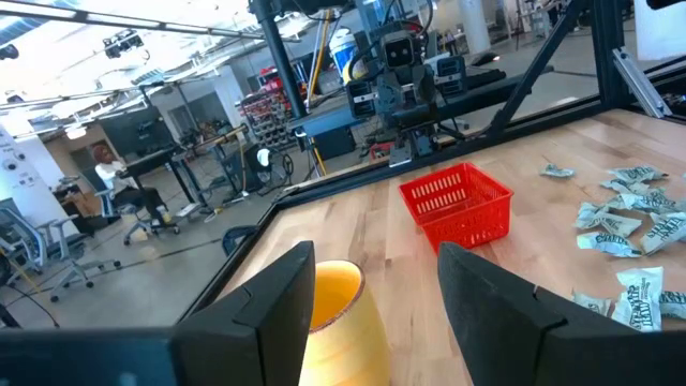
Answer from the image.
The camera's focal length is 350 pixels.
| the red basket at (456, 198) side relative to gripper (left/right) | right |
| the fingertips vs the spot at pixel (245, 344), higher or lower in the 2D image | higher |
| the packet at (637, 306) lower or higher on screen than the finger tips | lower |
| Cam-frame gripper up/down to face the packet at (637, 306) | down |
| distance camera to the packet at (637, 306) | 230 mm |
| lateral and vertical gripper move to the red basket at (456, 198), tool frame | right 127 mm, down 96 mm |
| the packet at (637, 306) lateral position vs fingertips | right 185 mm |
